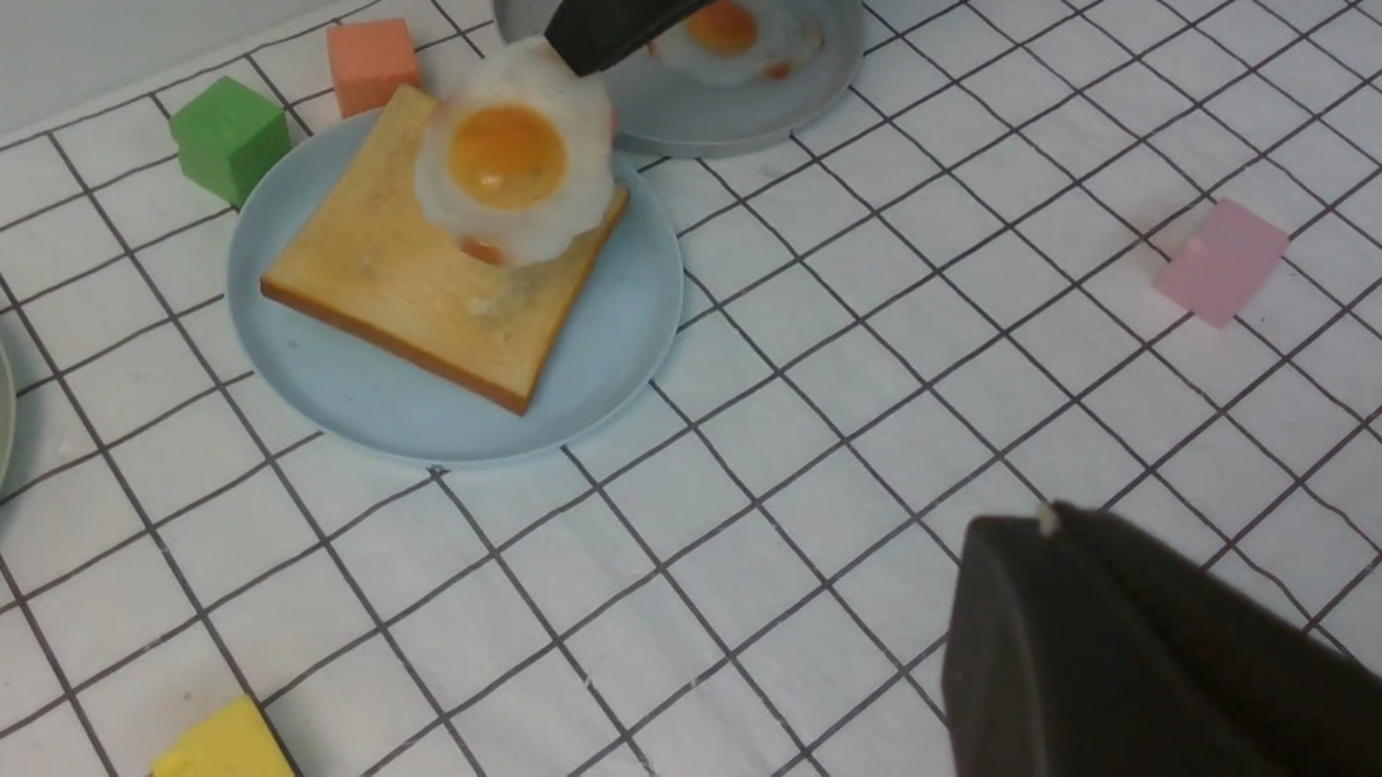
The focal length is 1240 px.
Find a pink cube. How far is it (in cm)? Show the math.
Location: (1216, 273)
Opposite edges: (1187, 310), (1260, 219)
Size in pixels = sqrt((1260 - 1187)**2 + (310 - 219)**2) = 117 px
Real size ~ 4.9 cm
Distance from the camera = focal length * real size / size in pixels = 1240 * 4.9 / 117 = 51.9 cm
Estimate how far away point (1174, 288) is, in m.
0.556
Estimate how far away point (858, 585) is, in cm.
46.5
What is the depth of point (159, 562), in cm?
44.8
